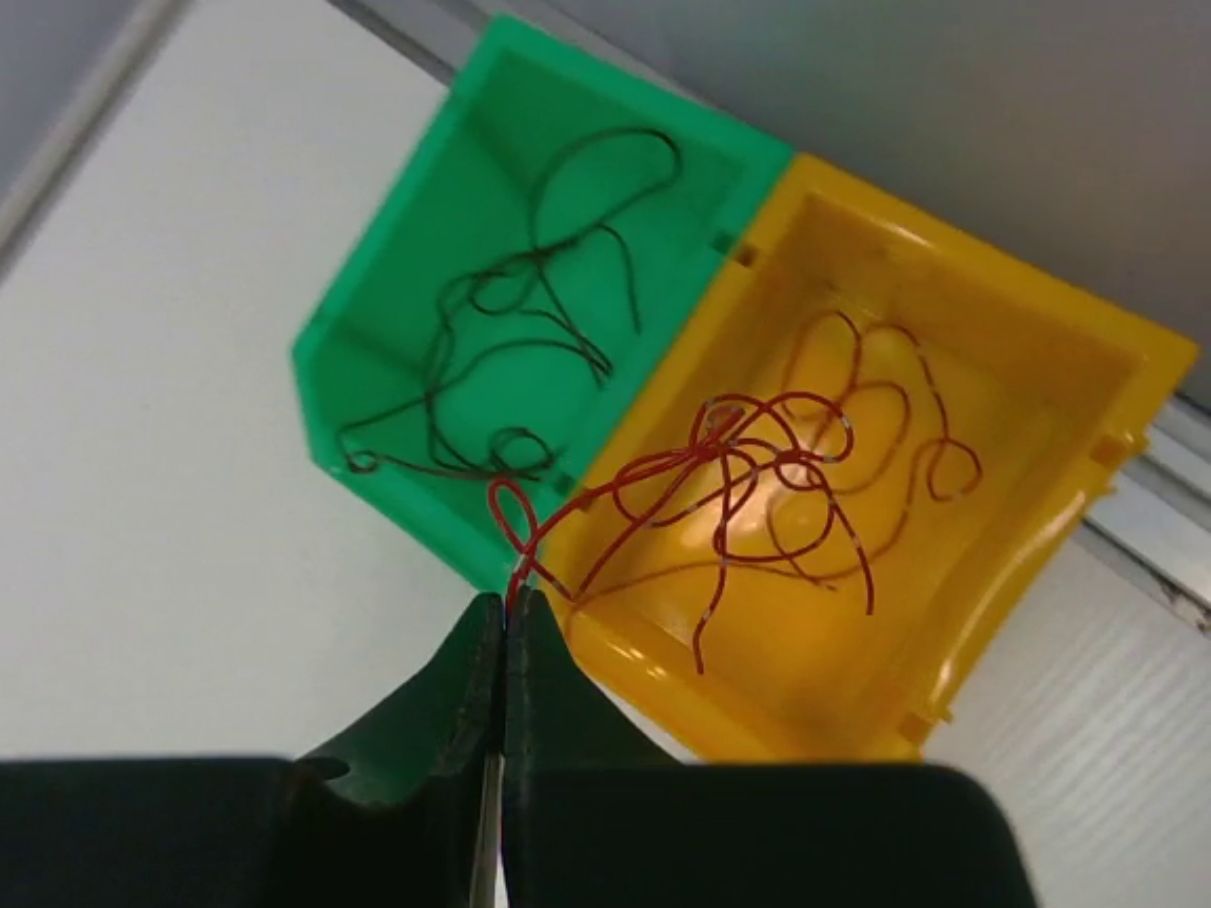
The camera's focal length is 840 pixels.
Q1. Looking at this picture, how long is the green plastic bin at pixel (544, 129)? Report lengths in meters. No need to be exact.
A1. around 0.18 m

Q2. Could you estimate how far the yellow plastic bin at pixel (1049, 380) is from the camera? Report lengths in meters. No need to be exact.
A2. around 0.26 m

